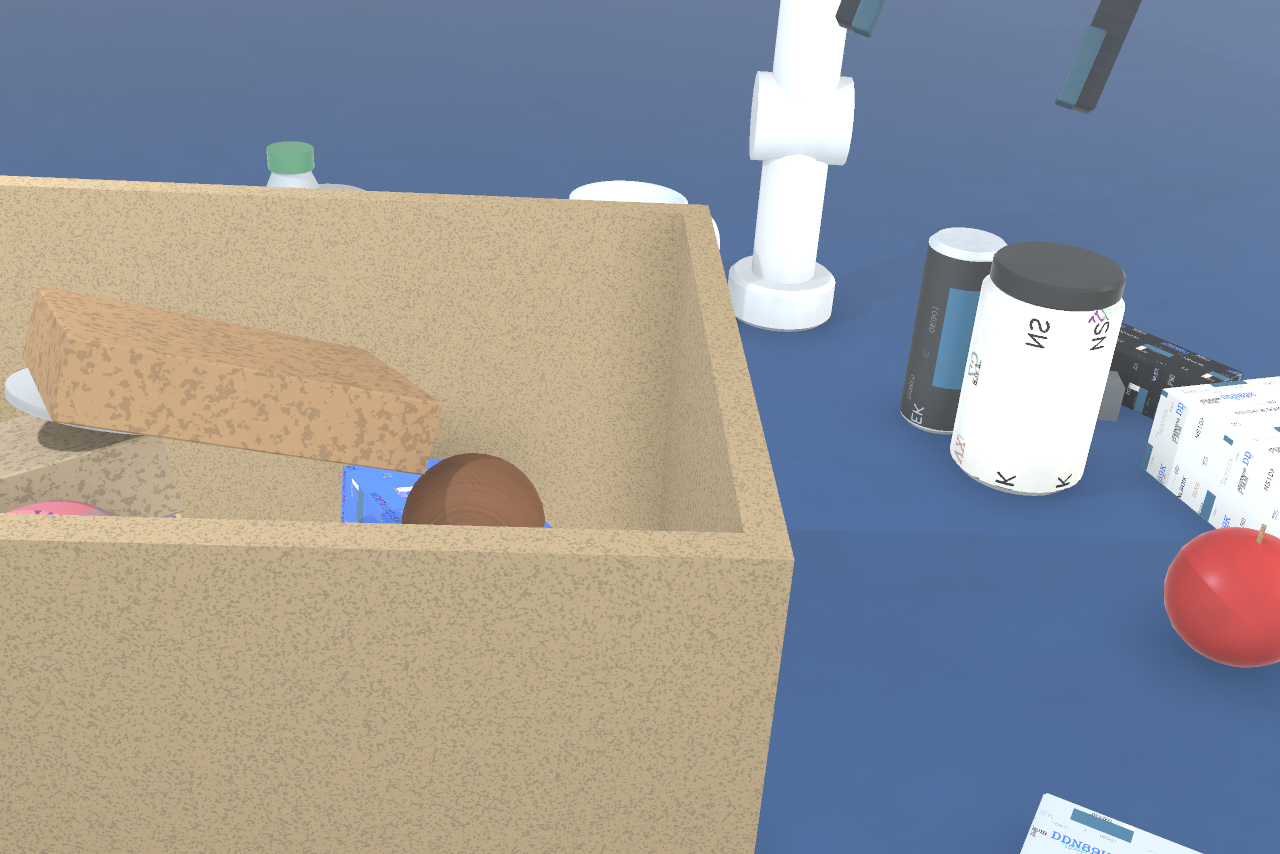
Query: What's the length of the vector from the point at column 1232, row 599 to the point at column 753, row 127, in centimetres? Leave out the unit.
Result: 50.5
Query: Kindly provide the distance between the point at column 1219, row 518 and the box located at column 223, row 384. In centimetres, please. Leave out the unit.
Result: 62.1
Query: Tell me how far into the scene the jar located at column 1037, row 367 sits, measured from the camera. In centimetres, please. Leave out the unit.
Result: 80.2
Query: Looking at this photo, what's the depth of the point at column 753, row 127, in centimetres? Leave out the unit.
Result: 100.5
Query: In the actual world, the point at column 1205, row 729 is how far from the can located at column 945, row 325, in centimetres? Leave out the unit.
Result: 31.5
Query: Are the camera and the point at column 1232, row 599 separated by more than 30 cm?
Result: Yes.
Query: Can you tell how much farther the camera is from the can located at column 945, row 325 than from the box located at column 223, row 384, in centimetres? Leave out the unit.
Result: 40.2
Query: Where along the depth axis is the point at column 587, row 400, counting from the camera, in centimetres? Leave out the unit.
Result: 67.9
